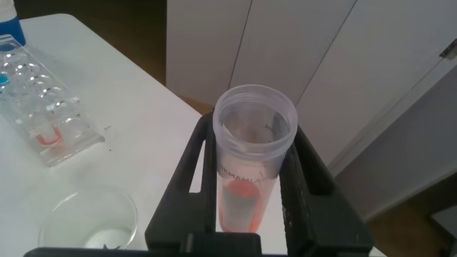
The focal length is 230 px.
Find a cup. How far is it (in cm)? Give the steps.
Position in the image: (91, 221)
Endpoints: (49, 215), (136, 218)
Size in the image = √((136 − 49)² + (218 − 215)²) = 87 px
Actual size ≈ 10.8 cm
Distance from the camera = focal length × actual size ÷ size in the image = 230 × 10.8 ÷ 87 = 28.6 cm
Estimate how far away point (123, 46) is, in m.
1.89
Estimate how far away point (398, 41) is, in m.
0.63
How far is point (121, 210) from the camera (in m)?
0.32
